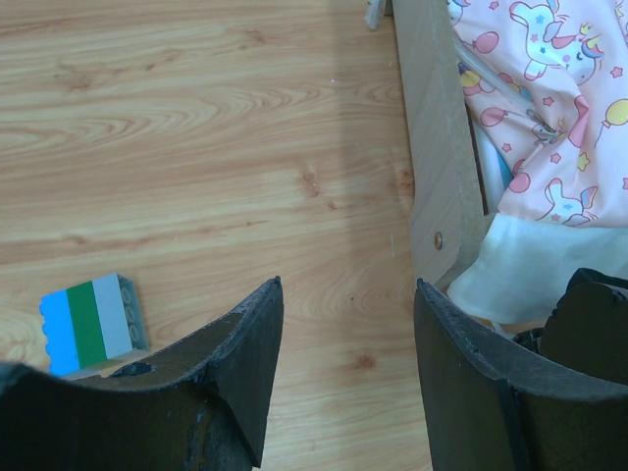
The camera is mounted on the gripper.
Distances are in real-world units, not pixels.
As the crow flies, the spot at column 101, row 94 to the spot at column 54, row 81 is 0.051 m.
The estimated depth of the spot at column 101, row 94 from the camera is 0.440 m.
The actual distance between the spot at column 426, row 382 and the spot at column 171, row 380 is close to 0.078 m.
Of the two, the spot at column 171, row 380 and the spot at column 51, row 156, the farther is the spot at column 51, row 156.
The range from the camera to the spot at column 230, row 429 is 0.081 m.
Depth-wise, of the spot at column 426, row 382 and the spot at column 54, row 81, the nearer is the spot at column 426, row 382.
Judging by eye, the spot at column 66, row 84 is 0.445 m from the camera.
